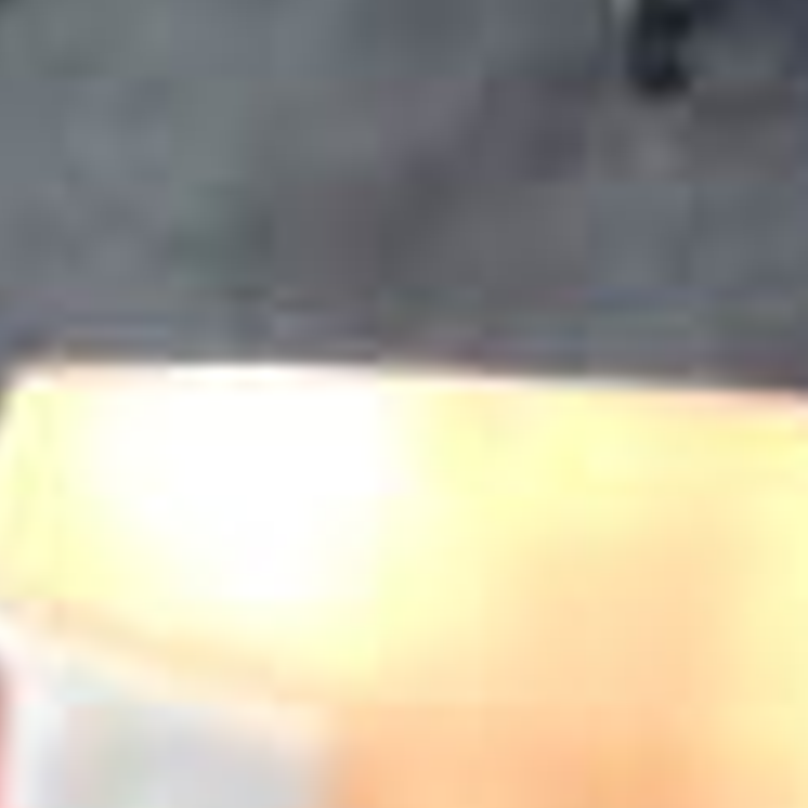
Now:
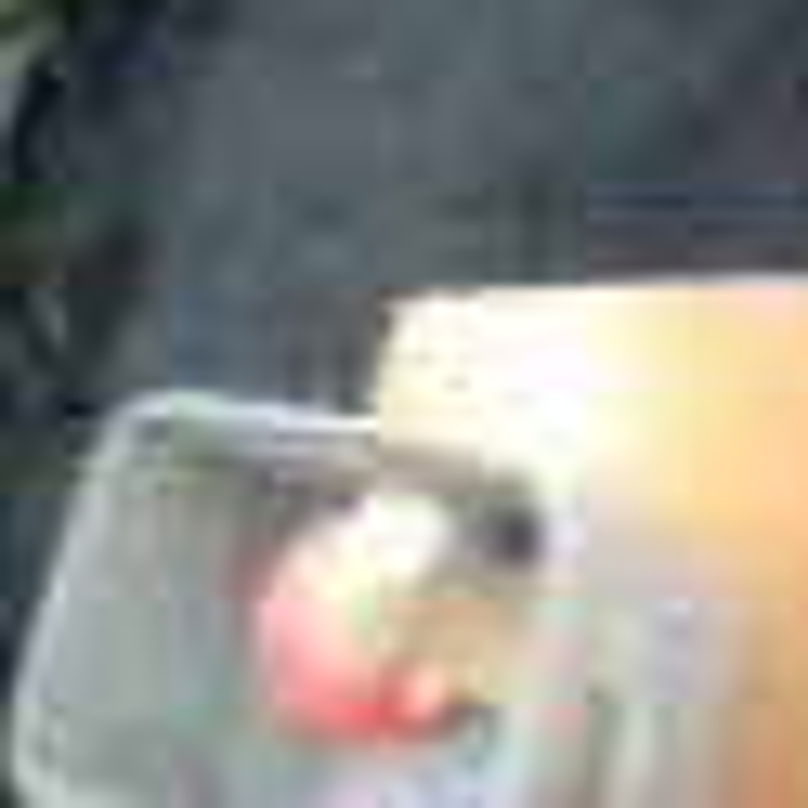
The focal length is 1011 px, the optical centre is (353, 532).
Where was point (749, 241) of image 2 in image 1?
[472, 303]
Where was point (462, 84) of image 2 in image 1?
[199, 120]
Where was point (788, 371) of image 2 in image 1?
[422, 493]
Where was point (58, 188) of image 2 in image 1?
out of view
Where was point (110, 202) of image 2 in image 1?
out of view
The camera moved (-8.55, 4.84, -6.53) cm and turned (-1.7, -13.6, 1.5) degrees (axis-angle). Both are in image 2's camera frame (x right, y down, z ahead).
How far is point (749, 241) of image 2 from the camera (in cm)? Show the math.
Same point in image 1: (472, 303)
Lens distortion: too large to triangulate
Depth ≈ 125.3 cm
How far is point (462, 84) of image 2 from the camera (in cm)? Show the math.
Same point in image 1: (199, 120)
Lens distortion: too large to triangulate
Depth ≈ 172.2 cm
